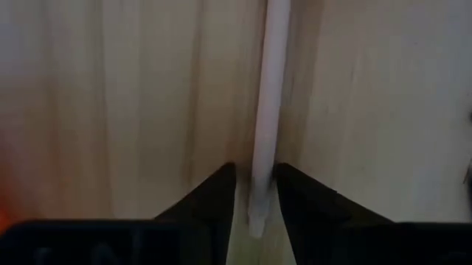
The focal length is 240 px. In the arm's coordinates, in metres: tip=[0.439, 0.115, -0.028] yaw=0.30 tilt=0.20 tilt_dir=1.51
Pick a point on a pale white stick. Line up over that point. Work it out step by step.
Pale white stick: at (267, 96)
Where the gripper would land: (259, 176)
Offset right in the picture ≈ -0.001 m
Offset up in the picture ≈ 0.036 m
Picture right, in the arm's axes = (cos(yaw), sin(yaw)) = (cos(0.30), sin(0.30)) = (0.955, 0.296)
Picture up, in the arm's axes = (-sin(yaw), cos(yaw)) = (-0.296, 0.955)
Move = offset right × picture right + offset up × picture up = -0.001 × (0.955, 0.296) + 0.036 × (-0.296, 0.955) = (-0.012, 0.034) m
Goal = tip + move = (0.439, 0.115) + (-0.012, 0.034) = (0.427, 0.149) m
Length of the move = √((-0.012)² + 0.034²) = 0.036 m
Lined up already (within 0.02 m)? 0.036 ≥ 0.02, so no
